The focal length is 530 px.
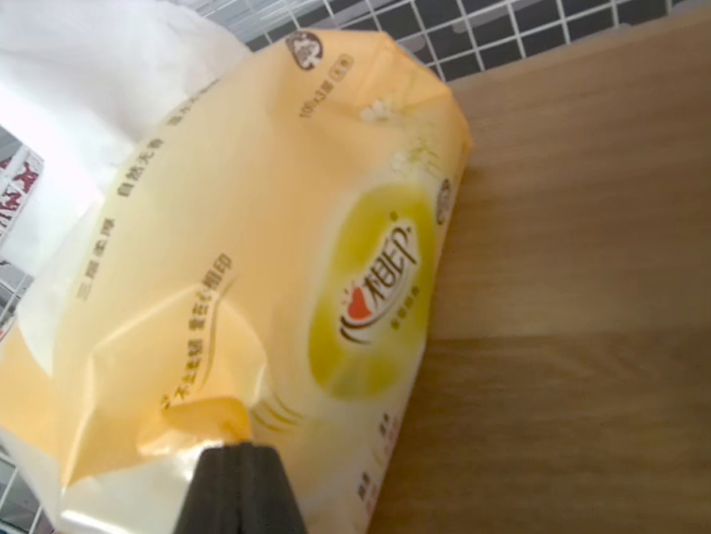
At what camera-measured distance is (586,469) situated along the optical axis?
117 millimetres

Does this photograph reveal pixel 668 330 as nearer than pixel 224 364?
No

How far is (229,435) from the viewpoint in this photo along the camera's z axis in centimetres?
9.1

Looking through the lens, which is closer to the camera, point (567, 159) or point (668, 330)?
point (668, 330)

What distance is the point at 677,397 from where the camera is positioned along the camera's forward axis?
0.387 feet

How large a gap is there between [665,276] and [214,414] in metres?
0.098

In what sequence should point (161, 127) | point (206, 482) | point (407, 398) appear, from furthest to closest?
point (407, 398)
point (161, 127)
point (206, 482)

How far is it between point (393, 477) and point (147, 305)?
0.067m

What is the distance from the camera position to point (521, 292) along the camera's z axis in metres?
0.141

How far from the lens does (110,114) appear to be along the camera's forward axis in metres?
0.120

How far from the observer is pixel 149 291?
0.313 ft

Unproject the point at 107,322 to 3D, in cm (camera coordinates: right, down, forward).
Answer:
(-4.6, 1.0, 9.3)

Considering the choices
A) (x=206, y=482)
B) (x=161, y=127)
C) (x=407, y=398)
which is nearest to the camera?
(x=206, y=482)

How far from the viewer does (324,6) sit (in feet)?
1.042

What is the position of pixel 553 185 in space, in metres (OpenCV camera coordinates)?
(0.050, -0.021, 0.154)

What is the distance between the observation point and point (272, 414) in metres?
0.096

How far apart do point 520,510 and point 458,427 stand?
0.060 ft

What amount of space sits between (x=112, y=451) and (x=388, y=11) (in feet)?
0.962

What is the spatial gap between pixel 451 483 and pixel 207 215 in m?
0.072

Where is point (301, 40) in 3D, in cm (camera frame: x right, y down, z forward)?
(-1.4, -5.4, 13.0)

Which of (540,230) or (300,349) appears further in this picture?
(540,230)

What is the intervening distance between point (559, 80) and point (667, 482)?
108mm

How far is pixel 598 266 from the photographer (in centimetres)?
13.8
